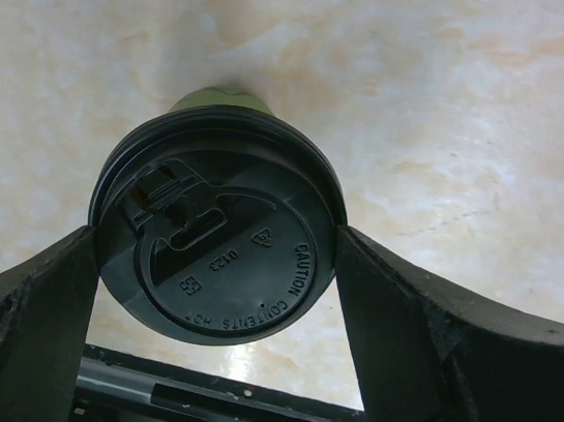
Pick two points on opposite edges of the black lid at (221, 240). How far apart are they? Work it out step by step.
True size ≈ 8.3 cm
Opposite edges: (196, 107), (241, 342)
Size in the image = sqrt((241 - 196)^2 + (342 - 107)^2) = 239 px
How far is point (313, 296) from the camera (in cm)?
15.0
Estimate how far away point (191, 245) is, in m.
0.142
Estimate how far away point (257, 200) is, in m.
0.135
